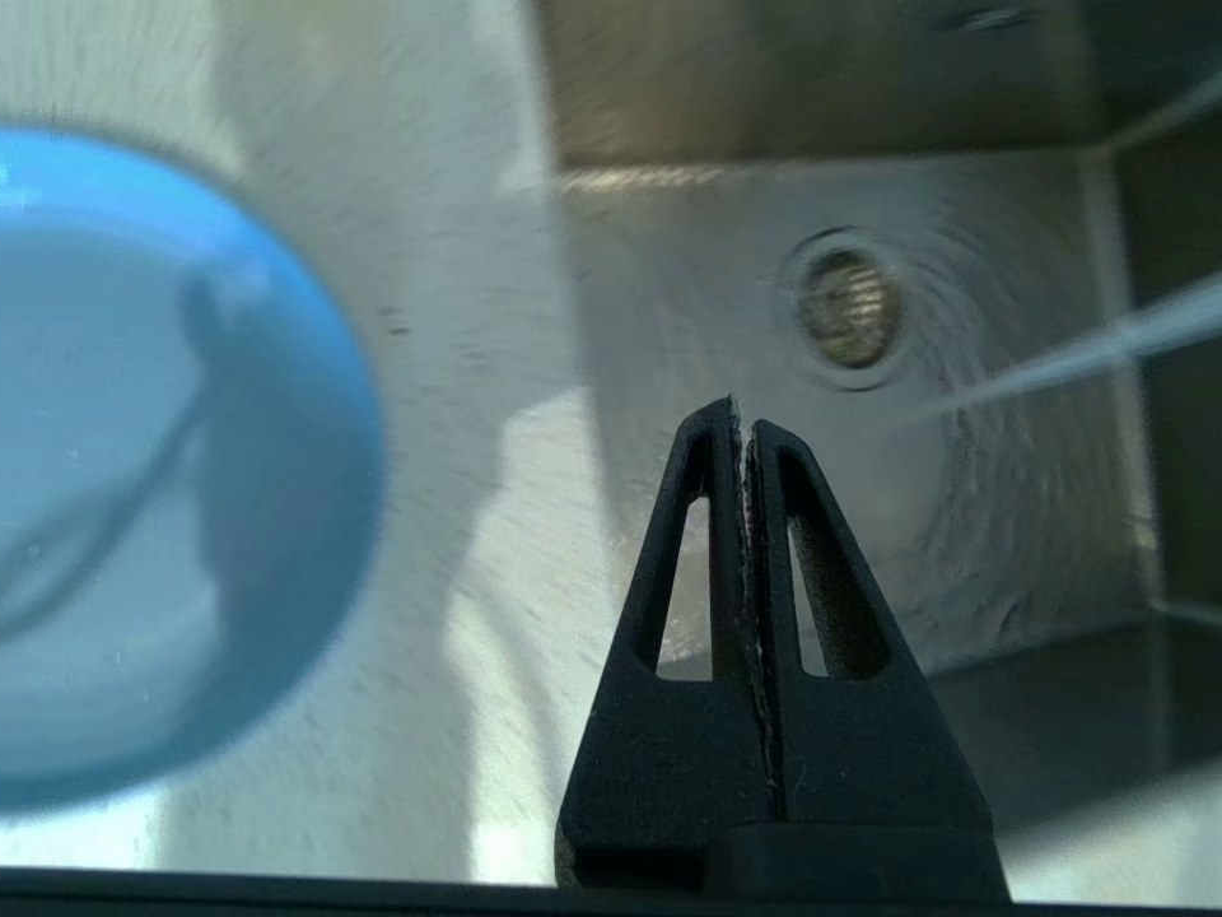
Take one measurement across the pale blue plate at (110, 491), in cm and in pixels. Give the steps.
Actual size ≈ 19.9 cm
Endpoints: (110, 148), (110, 794)
Apparent size = 794 − 148 = 646 px
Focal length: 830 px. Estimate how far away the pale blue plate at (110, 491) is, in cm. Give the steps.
Depth = focal length × actual size ÷ apparent size = 830 × 19.9 ÷ 646 = 25.6 cm
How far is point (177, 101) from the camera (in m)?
0.270
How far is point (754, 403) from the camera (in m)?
0.574
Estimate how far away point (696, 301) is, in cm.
55.9
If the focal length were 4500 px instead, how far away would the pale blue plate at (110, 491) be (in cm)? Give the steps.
Depth = focal length × actual size ÷ apparent size = 4500 × 19.9 ÷ 646 = 138.6 cm
